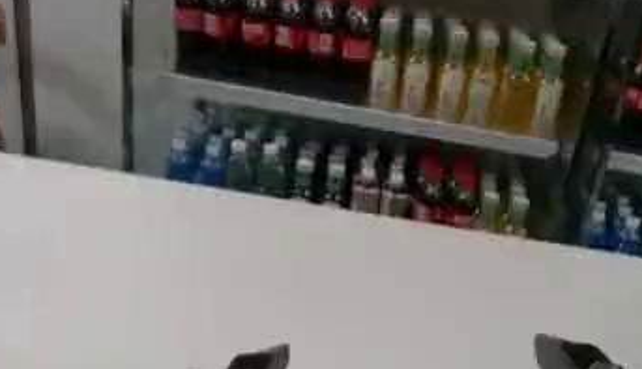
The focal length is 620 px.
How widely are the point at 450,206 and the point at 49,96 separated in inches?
55.88

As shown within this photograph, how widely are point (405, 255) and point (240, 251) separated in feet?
0.511

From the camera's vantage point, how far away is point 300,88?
1.388 metres

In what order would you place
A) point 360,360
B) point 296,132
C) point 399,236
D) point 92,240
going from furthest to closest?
1. point 296,132
2. point 399,236
3. point 92,240
4. point 360,360

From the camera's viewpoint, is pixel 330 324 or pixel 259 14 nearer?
pixel 330 324

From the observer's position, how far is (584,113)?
1.196 metres

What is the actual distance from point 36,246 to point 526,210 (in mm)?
1099

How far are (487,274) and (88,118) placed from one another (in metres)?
1.838

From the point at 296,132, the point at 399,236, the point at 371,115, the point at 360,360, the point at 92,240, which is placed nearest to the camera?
the point at 360,360

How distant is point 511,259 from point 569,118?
0.773 metres

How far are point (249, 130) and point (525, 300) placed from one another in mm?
1132

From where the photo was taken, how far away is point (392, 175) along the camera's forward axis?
1.428 m

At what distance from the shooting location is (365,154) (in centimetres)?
154.7

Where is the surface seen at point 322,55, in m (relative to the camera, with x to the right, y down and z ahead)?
(0.009, -0.275, 1.361)

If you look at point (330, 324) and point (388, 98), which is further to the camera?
point (388, 98)

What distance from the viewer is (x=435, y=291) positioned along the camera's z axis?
1.766 feet

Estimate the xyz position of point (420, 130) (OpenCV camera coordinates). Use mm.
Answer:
(219, -117, 1346)

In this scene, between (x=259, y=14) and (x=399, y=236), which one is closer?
(x=399, y=236)

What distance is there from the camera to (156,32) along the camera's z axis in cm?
198.1

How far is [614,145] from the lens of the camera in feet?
4.238

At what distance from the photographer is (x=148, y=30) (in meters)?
1.989

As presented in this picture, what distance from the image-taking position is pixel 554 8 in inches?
60.68

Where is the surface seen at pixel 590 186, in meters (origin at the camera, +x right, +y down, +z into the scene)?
(0.563, 0.002, 1.236)
